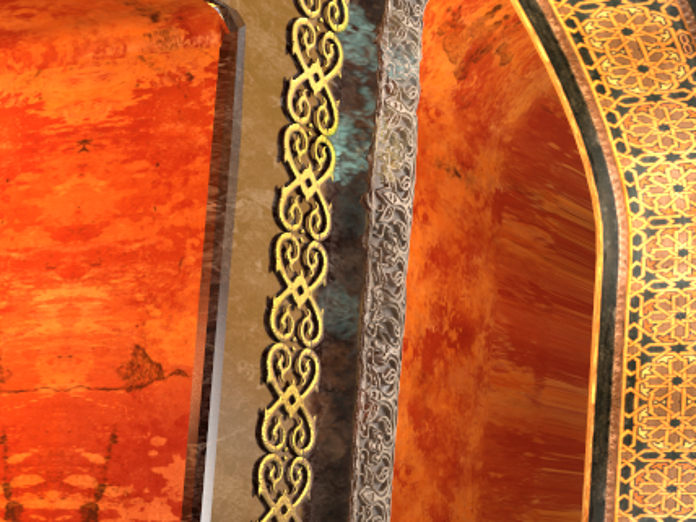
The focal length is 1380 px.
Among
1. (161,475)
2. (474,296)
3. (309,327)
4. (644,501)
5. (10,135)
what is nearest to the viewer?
(161,475)

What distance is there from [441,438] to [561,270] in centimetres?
234

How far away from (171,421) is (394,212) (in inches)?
41.8

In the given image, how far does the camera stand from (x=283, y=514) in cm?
445

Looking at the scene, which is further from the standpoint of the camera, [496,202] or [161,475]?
[496,202]

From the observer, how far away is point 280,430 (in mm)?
4488

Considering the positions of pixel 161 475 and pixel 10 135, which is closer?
pixel 161 475

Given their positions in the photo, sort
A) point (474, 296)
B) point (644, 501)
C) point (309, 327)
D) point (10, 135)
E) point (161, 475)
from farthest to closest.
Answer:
point (474, 296)
point (644, 501)
point (10, 135)
point (309, 327)
point (161, 475)

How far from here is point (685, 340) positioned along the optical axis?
26.5 feet

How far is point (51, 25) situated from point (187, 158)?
2.12ft

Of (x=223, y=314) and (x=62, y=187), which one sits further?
(x=62, y=187)

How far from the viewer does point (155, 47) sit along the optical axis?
183 inches

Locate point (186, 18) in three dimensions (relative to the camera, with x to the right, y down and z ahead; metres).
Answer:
(-0.46, -0.70, 4.53)

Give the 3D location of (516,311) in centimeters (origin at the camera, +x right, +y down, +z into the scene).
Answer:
(136, 40, 1170)

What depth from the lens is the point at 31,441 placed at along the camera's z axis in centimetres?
464

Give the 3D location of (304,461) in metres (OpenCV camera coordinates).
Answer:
(-0.13, 0.63, 4.54)

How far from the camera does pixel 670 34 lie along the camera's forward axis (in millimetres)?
7626

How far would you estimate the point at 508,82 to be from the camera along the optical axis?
11.2m

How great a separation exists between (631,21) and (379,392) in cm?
372

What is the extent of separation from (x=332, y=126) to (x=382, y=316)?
0.63 m

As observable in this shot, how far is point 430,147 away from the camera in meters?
10.8

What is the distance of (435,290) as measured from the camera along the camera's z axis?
1080 centimetres

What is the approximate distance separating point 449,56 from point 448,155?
2.53 ft
